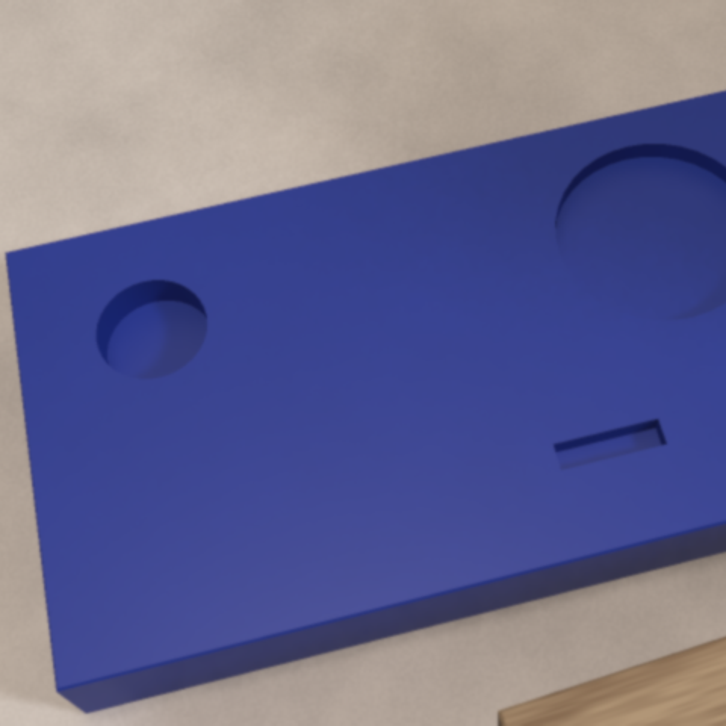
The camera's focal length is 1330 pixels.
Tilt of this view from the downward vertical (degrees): 27 degrees
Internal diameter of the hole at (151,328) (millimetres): 23 millimeters
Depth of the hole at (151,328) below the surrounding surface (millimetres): 9 millimeters
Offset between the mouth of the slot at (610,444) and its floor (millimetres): 5 millimeters
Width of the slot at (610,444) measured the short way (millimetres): 6 millimeters
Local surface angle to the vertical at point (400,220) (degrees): 90 degrees
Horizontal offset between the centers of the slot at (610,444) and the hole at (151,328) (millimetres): 96 millimeters
